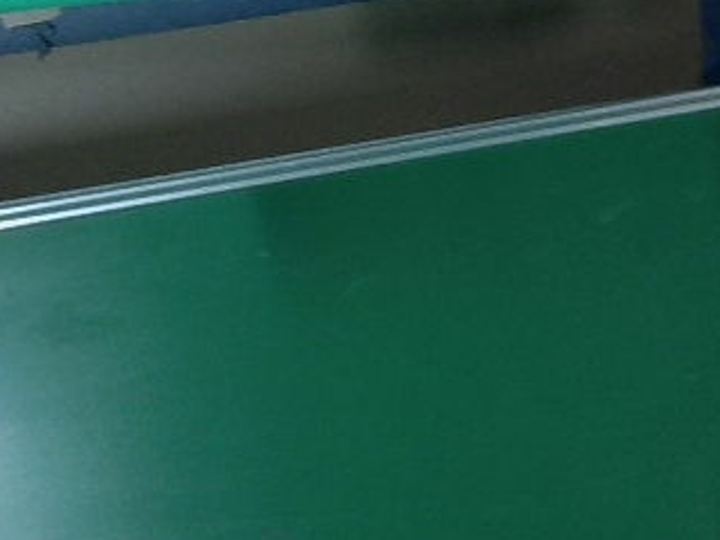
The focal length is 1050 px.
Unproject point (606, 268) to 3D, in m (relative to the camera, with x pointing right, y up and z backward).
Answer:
(0.052, 0.000, -0.229)

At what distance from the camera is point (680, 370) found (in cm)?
23.7

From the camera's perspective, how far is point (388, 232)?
222 mm

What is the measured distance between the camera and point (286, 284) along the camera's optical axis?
0.223 m

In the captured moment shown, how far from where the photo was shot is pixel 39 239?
0.708 feet

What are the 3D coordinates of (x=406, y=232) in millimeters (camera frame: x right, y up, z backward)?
(10, 8, -222)

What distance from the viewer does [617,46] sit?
28.4 cm

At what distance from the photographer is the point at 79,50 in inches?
10.63

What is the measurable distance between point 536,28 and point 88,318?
0.142 m

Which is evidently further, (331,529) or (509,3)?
(509,3)

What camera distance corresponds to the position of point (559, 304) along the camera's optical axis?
0.230 m

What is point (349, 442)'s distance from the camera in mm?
235

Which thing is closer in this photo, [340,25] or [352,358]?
[352,358]

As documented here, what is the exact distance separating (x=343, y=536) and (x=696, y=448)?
0.265 ft

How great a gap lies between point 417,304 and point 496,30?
0.300 feet

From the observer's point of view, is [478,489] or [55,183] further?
[55,183]

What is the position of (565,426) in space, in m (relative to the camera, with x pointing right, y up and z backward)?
(0.045, -0.034, -0.238)

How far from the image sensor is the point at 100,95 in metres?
0.274

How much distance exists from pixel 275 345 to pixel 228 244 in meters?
0.025

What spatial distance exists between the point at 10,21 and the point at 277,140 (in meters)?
0.078

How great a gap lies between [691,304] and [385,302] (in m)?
0.066
